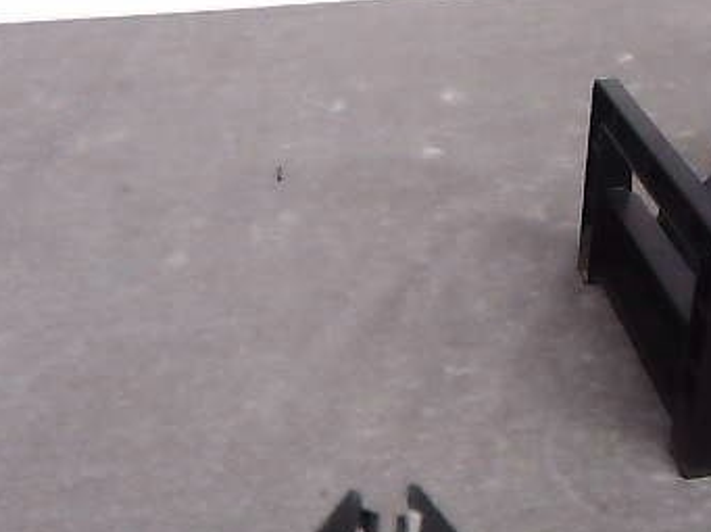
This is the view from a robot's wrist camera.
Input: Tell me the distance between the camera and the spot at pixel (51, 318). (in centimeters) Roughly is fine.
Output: 38 cm
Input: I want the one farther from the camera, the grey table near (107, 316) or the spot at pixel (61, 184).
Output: the spot at pixel (61, 184)
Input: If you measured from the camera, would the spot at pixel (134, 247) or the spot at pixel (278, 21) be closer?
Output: the spot at pixel (134, 247)
